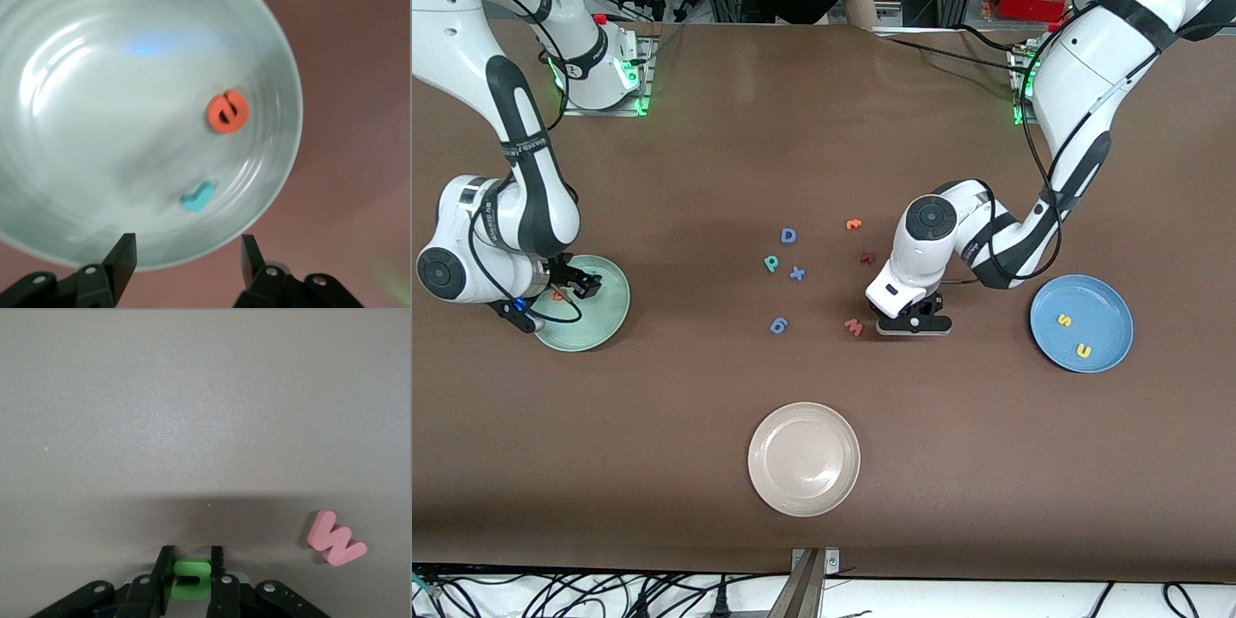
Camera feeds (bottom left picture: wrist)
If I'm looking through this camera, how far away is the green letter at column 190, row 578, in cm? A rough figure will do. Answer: Roughly 16 cm from the viewpoint.
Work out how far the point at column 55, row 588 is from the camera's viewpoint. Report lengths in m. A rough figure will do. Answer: Maybe 0.16 m.
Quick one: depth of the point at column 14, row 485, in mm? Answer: Somewhere near 156 mm.
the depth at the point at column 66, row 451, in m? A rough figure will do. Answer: Close to 0.16 m.
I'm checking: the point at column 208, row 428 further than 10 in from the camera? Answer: no
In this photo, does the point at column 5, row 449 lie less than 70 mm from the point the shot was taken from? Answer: no
